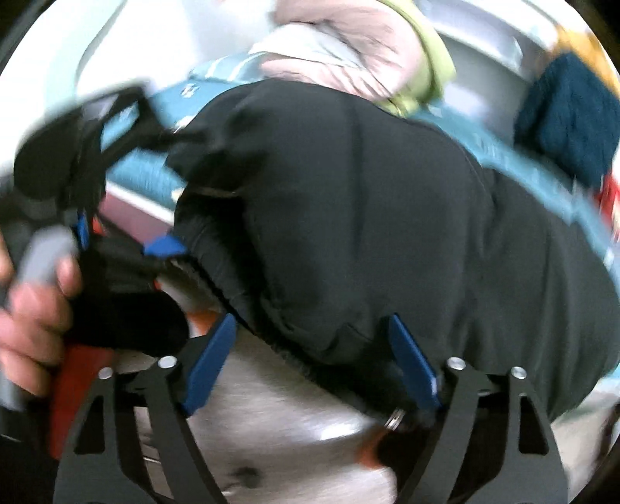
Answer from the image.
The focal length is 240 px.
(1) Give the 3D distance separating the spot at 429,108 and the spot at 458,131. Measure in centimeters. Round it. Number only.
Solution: 22
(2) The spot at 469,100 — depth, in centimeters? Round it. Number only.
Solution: 83
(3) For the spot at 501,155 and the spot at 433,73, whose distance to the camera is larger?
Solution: spot at 501,155
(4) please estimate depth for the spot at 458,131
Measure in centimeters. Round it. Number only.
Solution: 70
